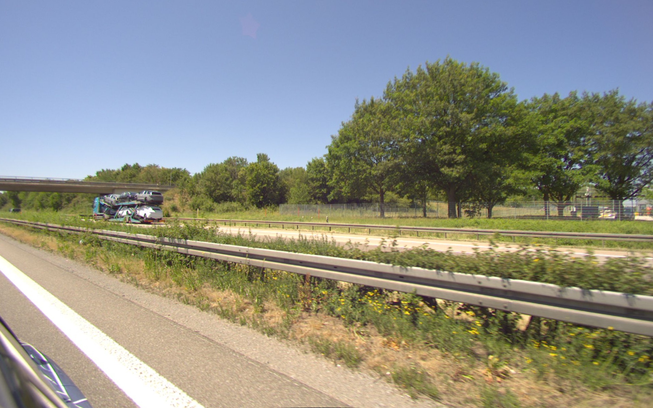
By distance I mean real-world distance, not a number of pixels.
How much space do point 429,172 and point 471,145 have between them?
323 inches

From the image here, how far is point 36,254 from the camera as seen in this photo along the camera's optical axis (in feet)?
37.4

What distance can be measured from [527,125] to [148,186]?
7251 cm

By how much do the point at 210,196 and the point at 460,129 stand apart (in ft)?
188

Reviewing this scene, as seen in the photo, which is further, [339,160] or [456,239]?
[339,160]

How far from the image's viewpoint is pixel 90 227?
11.8 m

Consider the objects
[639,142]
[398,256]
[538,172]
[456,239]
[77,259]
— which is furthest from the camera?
[639,142]

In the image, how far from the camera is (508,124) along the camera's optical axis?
35.3 m

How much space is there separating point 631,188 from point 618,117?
30.5 feet

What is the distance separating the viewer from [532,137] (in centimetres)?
3748

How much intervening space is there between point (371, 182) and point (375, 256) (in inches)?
1430

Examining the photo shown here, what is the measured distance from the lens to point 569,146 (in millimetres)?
39212

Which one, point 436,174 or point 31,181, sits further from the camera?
point 31,181

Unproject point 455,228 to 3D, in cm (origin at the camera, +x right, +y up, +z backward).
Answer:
(1025, -192, -2593)

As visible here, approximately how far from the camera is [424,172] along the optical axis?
1568 inches

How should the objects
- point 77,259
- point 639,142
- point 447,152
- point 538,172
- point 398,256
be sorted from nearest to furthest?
point 77,259 → point 398,256 → point 447,152 → point 538,172 → point 639,142

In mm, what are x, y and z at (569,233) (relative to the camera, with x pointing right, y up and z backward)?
(12835, -1559, -17573)

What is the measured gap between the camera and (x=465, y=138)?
35.3m

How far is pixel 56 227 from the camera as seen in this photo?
49.5ft

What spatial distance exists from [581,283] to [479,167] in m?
33.0

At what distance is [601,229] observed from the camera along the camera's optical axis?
67.2 ft

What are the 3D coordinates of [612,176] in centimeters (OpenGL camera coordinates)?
(3579, 312, -4176)
